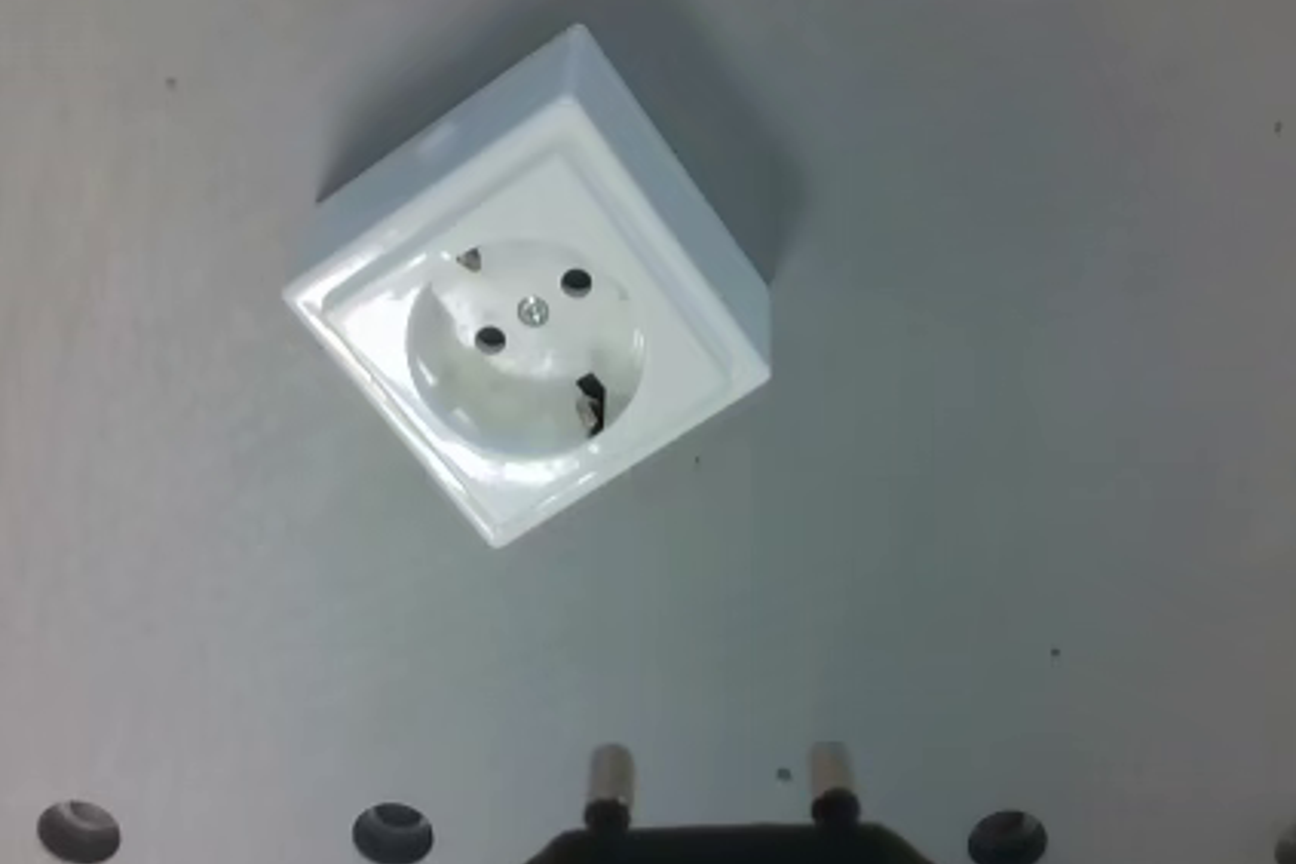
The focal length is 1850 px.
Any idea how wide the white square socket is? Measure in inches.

2.8

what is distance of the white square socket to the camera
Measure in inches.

12.8

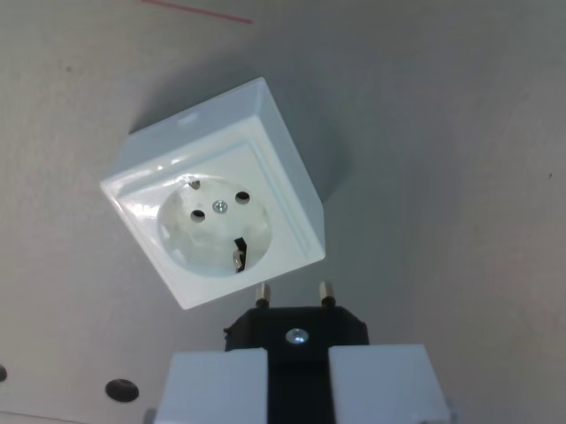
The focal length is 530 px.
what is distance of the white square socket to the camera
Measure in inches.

7.7

